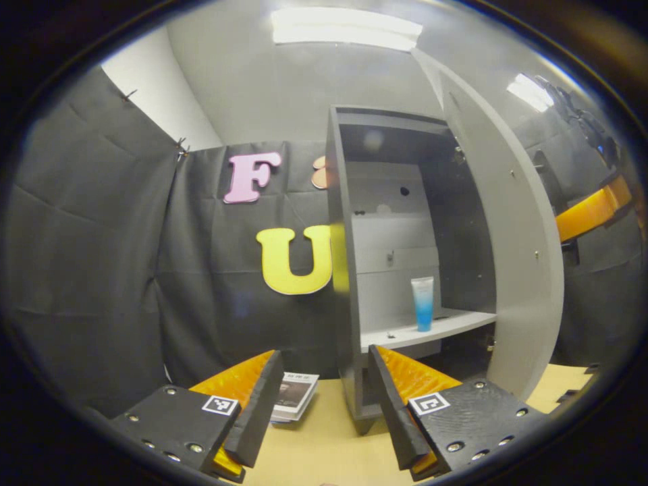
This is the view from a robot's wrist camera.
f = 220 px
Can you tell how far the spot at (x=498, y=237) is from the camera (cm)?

39.2

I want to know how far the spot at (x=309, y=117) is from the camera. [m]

2.159

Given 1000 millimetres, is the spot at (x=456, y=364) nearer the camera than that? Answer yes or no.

yes

